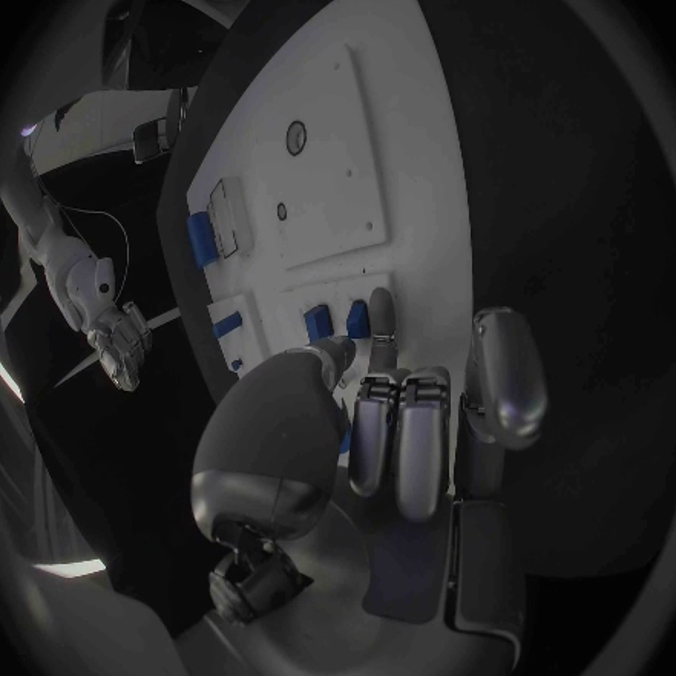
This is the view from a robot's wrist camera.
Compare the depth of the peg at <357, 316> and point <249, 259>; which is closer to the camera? The peg at <357, 316>
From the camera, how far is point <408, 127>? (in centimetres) 10.0 centimetres
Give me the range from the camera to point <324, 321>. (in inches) 6.8 inches
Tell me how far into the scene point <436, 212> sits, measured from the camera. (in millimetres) 111 millimetres
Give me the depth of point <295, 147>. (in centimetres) 13.9 centimetres
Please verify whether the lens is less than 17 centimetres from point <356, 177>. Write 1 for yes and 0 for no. 1
